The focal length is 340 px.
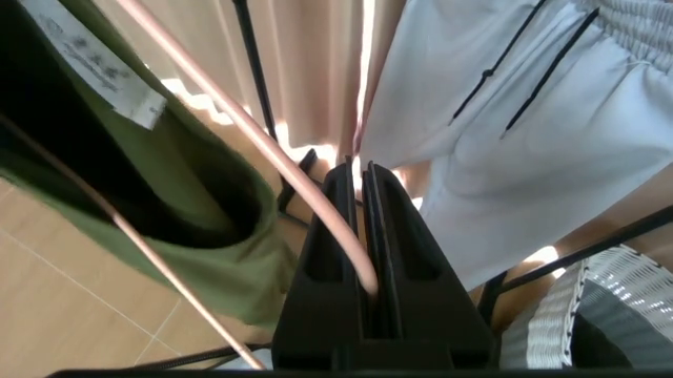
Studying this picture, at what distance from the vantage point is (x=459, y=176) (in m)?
0.60

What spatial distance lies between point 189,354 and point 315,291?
1.12 m

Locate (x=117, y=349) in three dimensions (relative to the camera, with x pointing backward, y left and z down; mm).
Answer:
(-1017, 655, 469)

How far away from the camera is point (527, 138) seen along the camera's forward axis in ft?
1.20

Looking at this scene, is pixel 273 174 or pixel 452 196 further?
pixel 273 174

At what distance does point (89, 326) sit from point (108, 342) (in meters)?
0.08

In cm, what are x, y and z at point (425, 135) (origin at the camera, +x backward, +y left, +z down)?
(-67.0, -17.3, -10.9)

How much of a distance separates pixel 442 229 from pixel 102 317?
3.436 ft

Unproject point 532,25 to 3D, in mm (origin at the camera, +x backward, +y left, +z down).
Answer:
(-339, -194, -166)

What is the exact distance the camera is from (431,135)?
0.64 m

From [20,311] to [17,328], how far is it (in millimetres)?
48

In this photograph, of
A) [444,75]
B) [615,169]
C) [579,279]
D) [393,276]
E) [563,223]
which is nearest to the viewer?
[393,276]

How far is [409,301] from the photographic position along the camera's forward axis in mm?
81

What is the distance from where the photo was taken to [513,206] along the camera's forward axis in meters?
0.45

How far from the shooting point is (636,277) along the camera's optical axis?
75.2 centimetres

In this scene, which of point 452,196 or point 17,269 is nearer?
point 452,196

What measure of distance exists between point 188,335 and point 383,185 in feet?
3.64

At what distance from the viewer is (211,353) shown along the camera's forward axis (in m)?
0.98

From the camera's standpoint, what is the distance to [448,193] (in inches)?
27.06

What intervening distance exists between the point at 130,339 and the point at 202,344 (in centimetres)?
21.9

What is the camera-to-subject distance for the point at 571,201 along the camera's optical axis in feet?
1.17

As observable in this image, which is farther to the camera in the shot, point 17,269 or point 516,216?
point 17,269

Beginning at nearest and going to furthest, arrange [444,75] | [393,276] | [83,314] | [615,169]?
1. [393,276]
2. [615,169]
3. [444,75]
4. [83,314]
